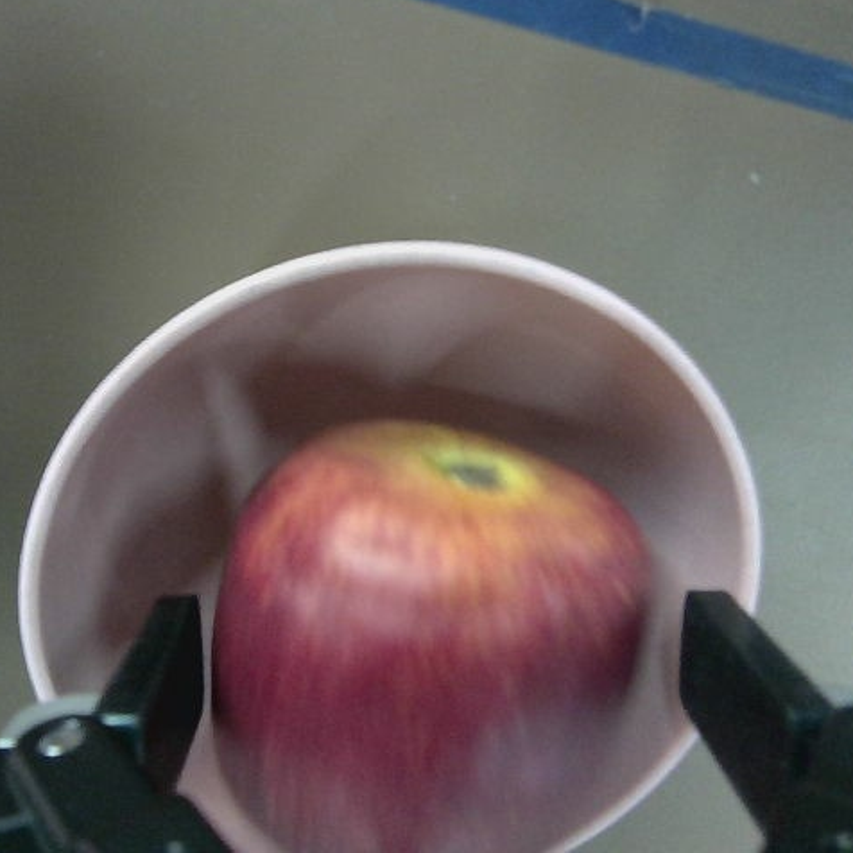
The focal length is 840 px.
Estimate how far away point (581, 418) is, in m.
0.181
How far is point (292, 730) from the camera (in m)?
0.126
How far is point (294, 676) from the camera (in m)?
0.126
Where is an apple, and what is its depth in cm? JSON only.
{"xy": [432, 597], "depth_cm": 12.5}
